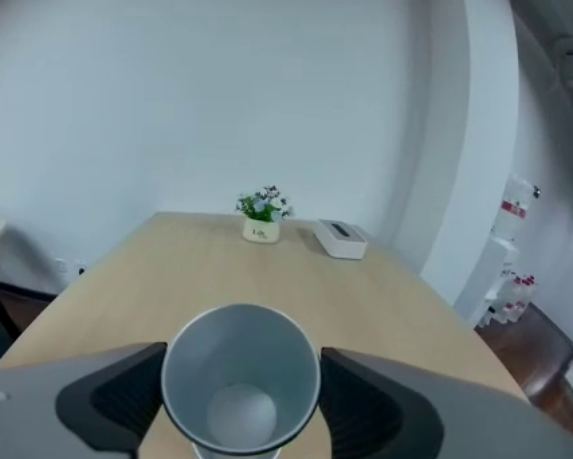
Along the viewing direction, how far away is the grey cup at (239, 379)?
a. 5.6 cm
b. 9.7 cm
b.

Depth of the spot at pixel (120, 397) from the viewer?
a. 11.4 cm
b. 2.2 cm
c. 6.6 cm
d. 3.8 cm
d.

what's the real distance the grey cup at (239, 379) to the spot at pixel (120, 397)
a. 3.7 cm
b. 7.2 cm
b.

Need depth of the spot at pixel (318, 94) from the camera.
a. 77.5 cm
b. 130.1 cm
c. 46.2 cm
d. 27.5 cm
a.

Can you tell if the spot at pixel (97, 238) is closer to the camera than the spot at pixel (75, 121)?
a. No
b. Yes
a.

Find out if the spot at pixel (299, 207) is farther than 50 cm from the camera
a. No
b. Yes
b.

